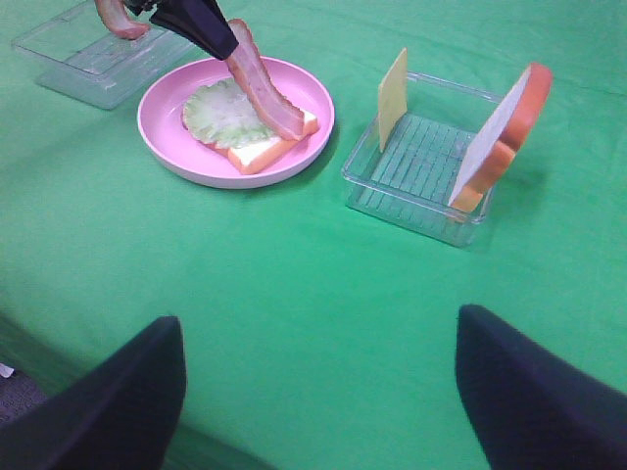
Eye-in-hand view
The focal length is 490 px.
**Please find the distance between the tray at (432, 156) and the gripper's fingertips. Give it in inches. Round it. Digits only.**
17

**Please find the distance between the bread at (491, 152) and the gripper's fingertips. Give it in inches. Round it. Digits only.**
13

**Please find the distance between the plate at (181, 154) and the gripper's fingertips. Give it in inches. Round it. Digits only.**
16

